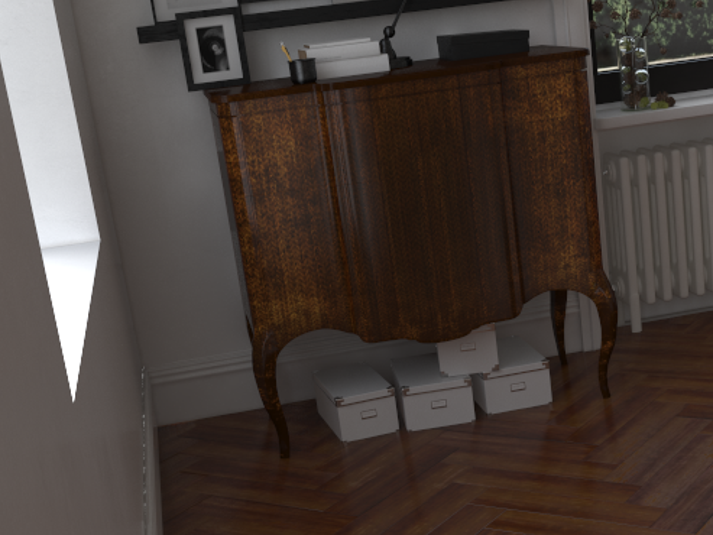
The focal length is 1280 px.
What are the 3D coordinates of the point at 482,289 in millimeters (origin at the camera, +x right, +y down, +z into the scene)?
(416, 74, 4233)

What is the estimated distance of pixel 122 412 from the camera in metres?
3.25

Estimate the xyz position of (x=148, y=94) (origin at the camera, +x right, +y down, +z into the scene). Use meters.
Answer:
(-0.72, -0.60, 4.64)

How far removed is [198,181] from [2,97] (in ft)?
9.17

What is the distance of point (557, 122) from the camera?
4.23m

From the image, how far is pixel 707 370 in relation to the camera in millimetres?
4602

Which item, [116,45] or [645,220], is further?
[645,220]

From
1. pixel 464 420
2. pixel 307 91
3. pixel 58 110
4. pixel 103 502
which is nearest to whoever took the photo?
pixel 103 502

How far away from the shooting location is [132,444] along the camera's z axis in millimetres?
3410

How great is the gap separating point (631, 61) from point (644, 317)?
1149 mm

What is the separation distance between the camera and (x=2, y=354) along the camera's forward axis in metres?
1.44

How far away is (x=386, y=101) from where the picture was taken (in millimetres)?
4072

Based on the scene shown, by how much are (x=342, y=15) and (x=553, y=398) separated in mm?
1526

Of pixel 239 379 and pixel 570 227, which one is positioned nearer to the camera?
pixel 570 227

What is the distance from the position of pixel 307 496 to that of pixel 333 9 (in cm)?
169

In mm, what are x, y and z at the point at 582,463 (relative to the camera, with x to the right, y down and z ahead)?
(695, 603, 3885)

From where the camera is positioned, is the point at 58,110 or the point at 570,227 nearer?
the point at 58,110

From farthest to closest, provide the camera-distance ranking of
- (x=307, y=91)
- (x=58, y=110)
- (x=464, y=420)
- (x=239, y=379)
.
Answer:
(x=239, y=379) > (x=464, y=420) > (x=307, y=91) > (x=58, y=110)

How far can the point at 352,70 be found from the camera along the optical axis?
4284mm

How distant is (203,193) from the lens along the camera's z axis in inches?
186

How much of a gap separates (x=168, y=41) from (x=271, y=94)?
0.72 metres

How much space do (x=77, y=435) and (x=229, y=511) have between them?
6.25 feet

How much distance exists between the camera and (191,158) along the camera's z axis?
471 cm
